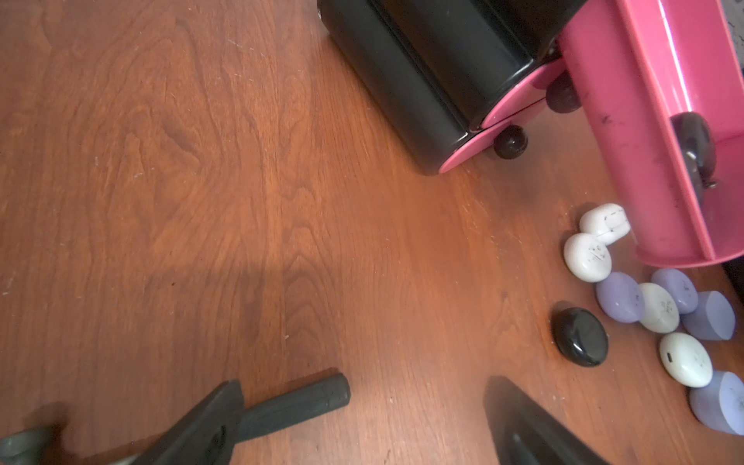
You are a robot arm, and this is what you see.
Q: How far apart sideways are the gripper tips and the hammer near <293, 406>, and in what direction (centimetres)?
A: left: 4.5 cm
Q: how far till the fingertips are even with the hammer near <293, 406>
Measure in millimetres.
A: 38 mm
